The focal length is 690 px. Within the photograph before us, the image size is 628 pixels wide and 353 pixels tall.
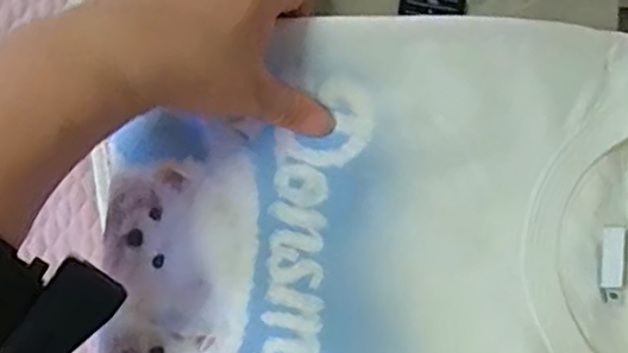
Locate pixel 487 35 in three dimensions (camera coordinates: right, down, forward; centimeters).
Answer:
(10.2, -8.1, 40.7)

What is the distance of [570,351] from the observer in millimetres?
355

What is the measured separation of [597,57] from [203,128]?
9.29 inches

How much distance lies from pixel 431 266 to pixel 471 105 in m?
0.10

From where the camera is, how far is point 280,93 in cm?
36.1

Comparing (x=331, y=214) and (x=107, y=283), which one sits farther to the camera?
(x=331, y=214)

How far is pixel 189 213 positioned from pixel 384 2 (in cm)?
16.3

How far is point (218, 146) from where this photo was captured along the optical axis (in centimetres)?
38.7

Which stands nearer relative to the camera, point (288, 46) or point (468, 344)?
point (468, 344)

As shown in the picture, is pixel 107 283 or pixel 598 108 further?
pixel 598 108

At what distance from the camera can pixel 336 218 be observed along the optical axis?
37.4cm

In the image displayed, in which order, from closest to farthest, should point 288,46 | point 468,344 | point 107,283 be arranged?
point 107,283, point 468,344, point 288,46

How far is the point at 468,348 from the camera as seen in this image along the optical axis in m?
0.35

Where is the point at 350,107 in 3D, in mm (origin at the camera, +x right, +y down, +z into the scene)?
(21, -37, 391)

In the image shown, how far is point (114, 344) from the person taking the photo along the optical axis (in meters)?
0.37

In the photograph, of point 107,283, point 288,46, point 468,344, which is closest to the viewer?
point 107,283

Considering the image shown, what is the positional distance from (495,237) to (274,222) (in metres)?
0.12

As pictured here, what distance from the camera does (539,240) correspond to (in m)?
0.38

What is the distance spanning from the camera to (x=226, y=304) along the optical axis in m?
0.36

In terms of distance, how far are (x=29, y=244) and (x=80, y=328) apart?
6.7 cm

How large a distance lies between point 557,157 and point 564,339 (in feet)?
0.35

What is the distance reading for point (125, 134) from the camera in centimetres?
39.3

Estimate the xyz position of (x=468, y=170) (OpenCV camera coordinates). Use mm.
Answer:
(88, -3, 387)
